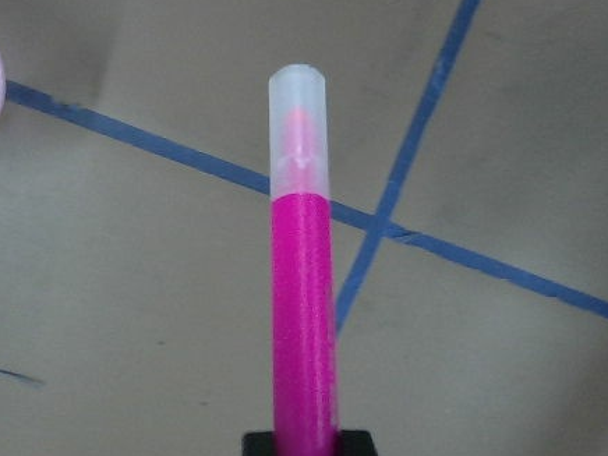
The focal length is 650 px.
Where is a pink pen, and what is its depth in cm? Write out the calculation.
Location: (306, 427)
Edge pixels: (274, 320), (334, 317)
Apparent size = √((334 - 274)² + (320 - 317)²) = 60 px
Actual size ≈ 1.4 cm
Depth = focal length × actual size / apparent size = 650 × 1.4 / 60 = 15.2 cm
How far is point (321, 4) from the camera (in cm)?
33.8
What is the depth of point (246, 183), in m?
0.359
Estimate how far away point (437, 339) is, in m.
0.394
